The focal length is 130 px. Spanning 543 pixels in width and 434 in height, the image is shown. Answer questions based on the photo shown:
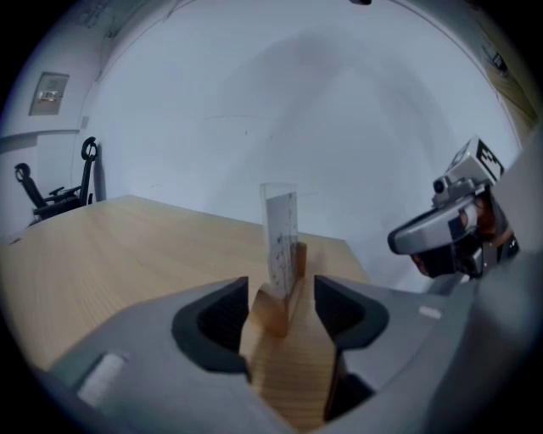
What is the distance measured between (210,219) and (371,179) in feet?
1.58

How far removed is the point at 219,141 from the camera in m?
0.33

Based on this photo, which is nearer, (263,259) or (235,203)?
(263,259)

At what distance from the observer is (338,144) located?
29.2 cm

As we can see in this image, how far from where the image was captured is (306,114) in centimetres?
28.2

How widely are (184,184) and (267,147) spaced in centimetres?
31.9

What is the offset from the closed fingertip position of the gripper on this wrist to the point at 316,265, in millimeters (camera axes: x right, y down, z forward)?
(76, 54, 145)

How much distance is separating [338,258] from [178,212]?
514 millimetres

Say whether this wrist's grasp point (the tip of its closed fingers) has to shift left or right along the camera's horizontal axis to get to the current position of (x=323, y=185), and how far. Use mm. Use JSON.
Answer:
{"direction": "right", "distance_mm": 117}

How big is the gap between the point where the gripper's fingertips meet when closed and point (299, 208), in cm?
26.2

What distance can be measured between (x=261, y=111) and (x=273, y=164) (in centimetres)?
15.5

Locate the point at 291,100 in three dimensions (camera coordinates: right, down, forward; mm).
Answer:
(39, -308, 275)

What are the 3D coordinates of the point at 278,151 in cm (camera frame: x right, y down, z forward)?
(0.5, -17.0, 32.1)

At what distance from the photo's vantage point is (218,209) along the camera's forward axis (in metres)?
0.40

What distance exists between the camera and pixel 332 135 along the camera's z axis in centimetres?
28.7

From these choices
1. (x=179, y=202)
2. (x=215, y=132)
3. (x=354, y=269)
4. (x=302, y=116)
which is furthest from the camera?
(x=179, y=202)

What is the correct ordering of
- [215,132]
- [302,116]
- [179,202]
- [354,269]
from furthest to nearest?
[179,202] → [215,132] → [302,116] → [354,269]

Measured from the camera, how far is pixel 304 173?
1.074 feet

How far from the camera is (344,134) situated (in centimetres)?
28.1

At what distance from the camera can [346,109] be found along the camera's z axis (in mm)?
259

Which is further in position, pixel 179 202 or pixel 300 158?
pixel 179 202

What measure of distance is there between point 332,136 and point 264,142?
0.18 metres

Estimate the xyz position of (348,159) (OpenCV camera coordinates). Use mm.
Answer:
(188, -146, 298)

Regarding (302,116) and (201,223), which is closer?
(302,116)

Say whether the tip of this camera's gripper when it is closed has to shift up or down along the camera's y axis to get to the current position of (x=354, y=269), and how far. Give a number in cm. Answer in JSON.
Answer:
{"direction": "down", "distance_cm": 7.0}

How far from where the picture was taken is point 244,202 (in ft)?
1.23

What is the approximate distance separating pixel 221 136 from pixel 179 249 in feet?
1.07
